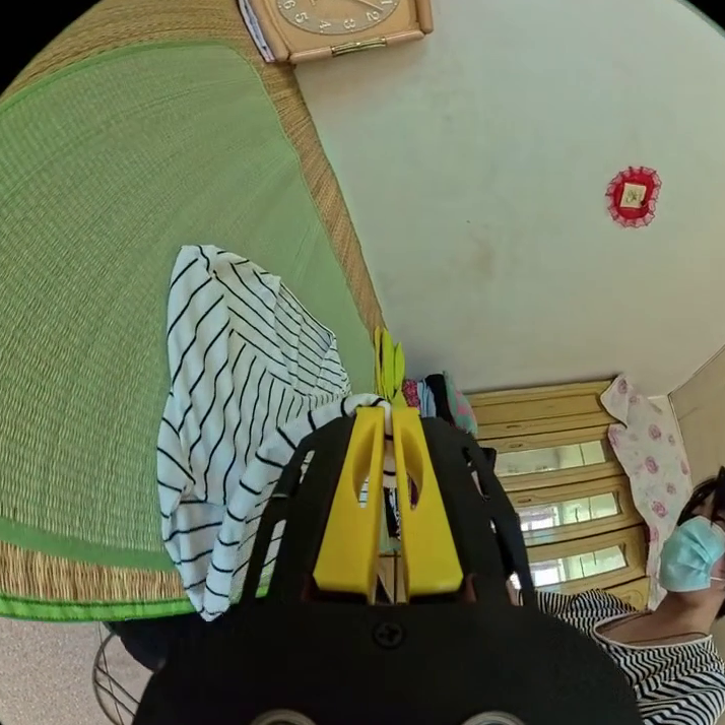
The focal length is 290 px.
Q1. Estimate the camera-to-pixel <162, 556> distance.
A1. 0.16m.

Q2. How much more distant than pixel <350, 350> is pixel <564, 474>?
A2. 0.63m.

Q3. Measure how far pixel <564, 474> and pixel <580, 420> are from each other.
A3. 0.38m.

